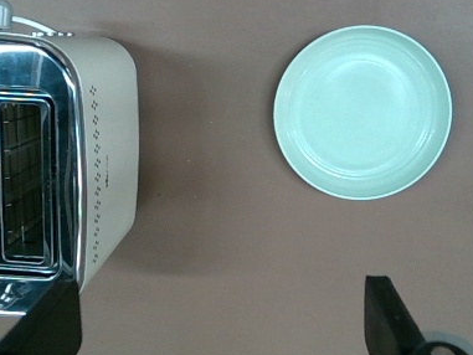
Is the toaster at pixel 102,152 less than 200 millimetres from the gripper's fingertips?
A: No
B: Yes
A
